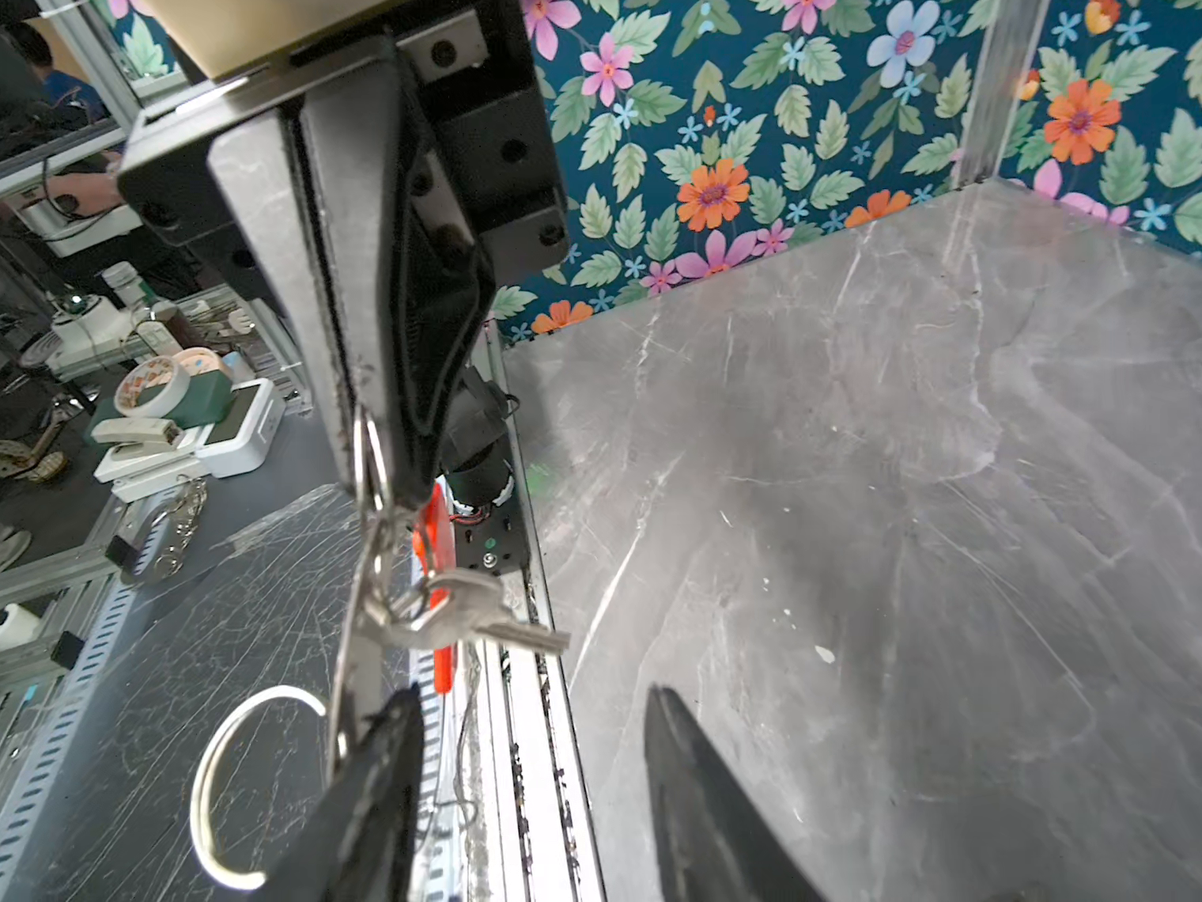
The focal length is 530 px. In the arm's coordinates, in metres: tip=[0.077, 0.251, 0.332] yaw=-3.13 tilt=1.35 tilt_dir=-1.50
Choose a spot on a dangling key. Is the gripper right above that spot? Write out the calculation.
Dangling key: at (473, 623)
Going straight down, the gripper lands: below the image
Gap right in the image ≈ -0.012 m
Gap up in the image ≈ 0.019 m
Image right, in the arm's axes = (cos(yaw), sin(yaw)) = (cos(-3.13), sin(-3.13)) = (-1.000, -0.012)
Image up, in the arm's axes = (-sin(yaw), cos(yaw)) = (0.012, -1.000)
Move = gap right × image right + gap up × image up = -0.012 × (-1.000, -0.012) + 0.019 × (0.012, -1.000) = (0.012, -0.019) m
Target = tip + move = (0.077, 0.251) + (0.012, -0.019) = (0.089, 0.232) m
Distance to move = √(0.012² + (-0.019)²) = 0.022 m
Lined up (within 0.02 m)? 0.022 ≥ 0.02, so no
